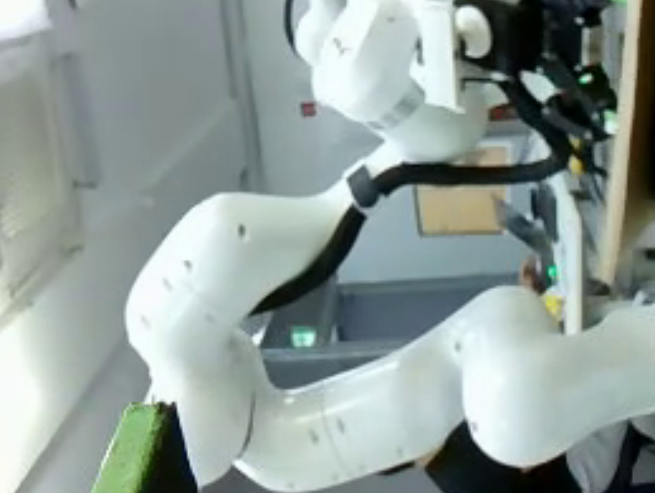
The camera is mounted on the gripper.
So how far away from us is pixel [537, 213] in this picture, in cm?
324.1 cm
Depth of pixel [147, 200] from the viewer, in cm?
434.1 cm
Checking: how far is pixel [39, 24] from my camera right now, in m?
3.246 m
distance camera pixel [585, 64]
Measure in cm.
68.8 cm
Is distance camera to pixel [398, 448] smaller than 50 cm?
no
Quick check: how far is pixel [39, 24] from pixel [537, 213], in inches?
77.1 in
